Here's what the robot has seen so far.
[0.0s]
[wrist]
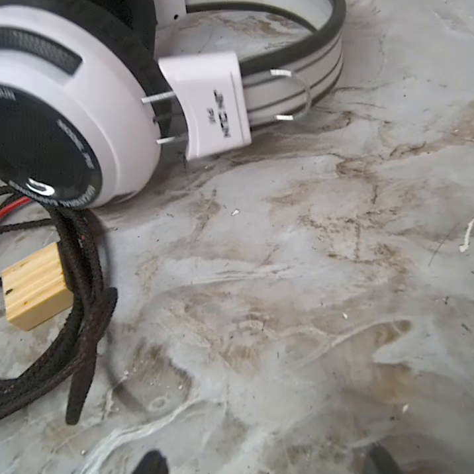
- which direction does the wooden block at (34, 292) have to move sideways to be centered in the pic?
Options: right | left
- right
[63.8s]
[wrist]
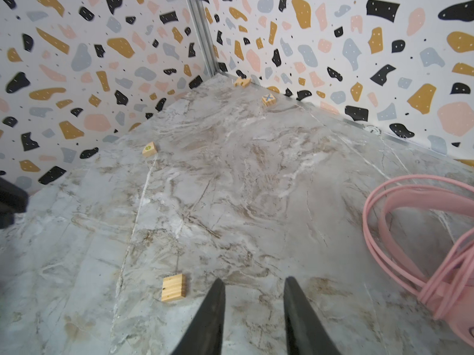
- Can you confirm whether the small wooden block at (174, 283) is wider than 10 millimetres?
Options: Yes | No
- Yes
